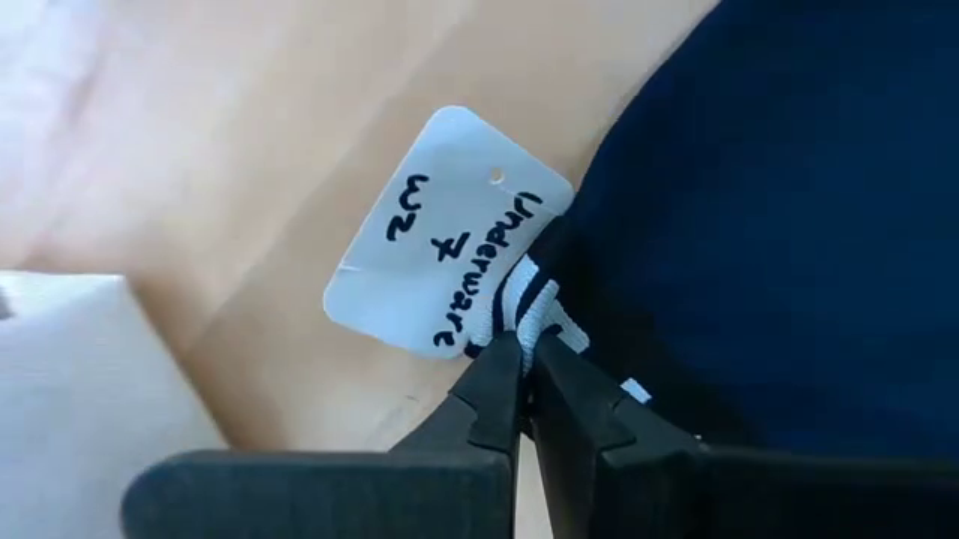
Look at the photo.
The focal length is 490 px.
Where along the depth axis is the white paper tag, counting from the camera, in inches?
Around 4 inches
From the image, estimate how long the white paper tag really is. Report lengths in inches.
Around 2 inches
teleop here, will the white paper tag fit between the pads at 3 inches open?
Yep
